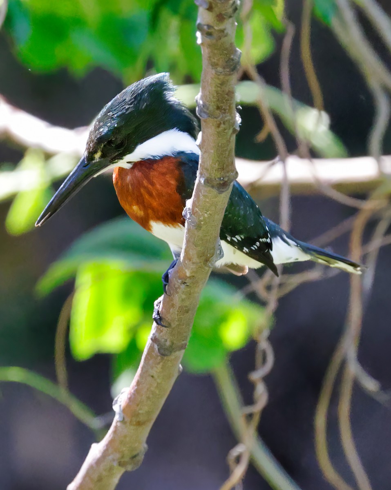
What is the depth value of pixel (177, 283) (m)?
0.309 meters
please estimate depth for the green kingfisher
In m, please.
0.351 meters
Please report the distance between the lens and pixel (366, 103). In m, please.
0.496 meters
how far is the green kingfisher seen at (170, 181) from pixel (366, 103) in real life
In m, please.
0.192 meters
Please tell me the depth of pixel (137, 330) as seen from the camera. In m, please.
0.387 meters
